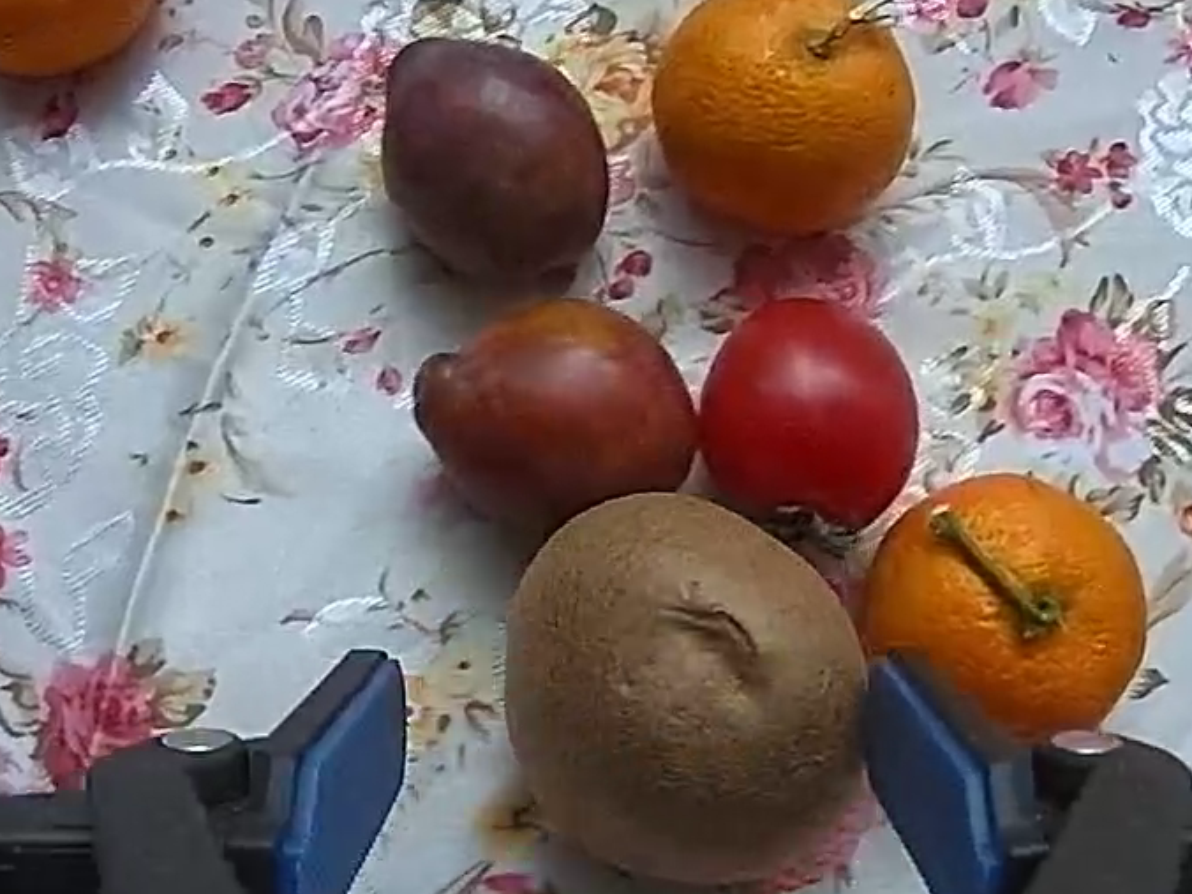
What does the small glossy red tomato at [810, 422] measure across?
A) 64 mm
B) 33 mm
B) 33 mm
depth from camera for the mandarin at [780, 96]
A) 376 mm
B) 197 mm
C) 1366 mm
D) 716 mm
B) 197 mm
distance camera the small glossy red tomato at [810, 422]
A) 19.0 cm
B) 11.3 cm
A) 19.0 cm
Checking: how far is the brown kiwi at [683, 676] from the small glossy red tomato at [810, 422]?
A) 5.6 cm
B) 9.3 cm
A) 5.6 cm
